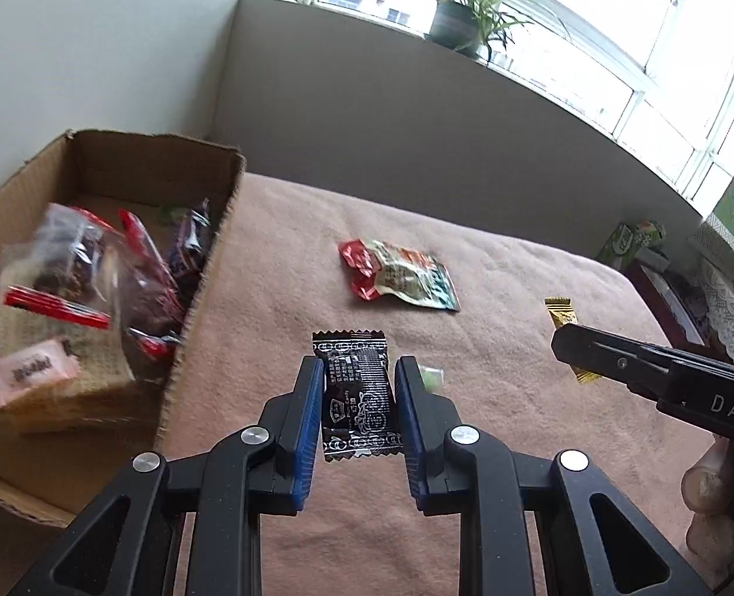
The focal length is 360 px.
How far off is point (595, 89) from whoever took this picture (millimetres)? The depth is 1249 millimetres.
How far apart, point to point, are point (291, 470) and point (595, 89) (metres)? 1.897 metres or so.
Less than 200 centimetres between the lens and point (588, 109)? Yes
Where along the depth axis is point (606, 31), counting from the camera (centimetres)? Its depth is about 103.9 centimetres.
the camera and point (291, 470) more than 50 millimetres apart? Yes
